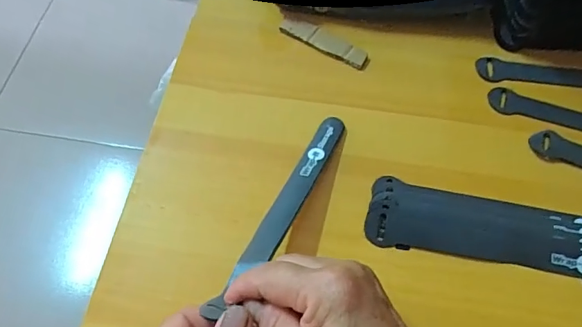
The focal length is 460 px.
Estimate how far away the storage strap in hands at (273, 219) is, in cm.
32.8
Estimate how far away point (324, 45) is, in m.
0.414
